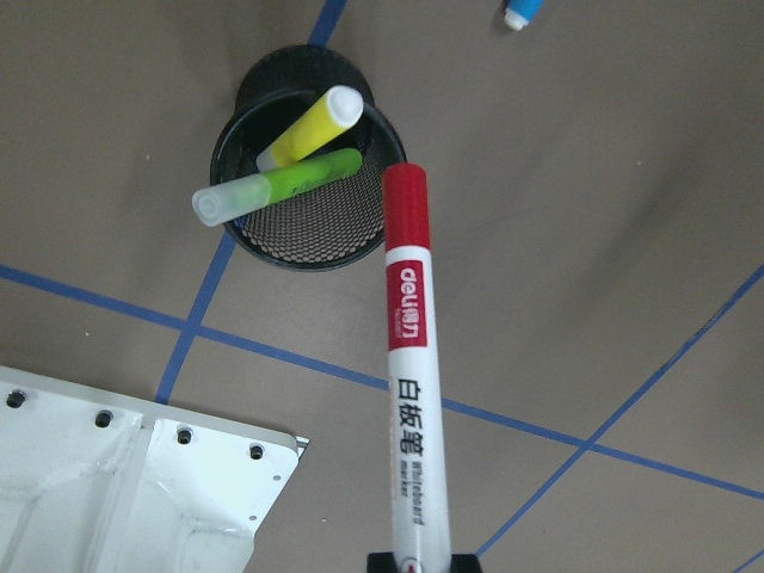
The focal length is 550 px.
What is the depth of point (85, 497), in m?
0.429
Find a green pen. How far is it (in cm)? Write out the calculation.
Pixel: (219, 203)
Endpoints: (273, 170), (283, 199)
Apparent size = √((283 - 273)² + (199 - 170)²) = 31 px
Real size ≈ 1.4 cm
Distance from the camera = focal length · real size / apparent size = 550 · 1.4 / 31 = 24.8 cm
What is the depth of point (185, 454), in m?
0.449
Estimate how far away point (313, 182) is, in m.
0.283
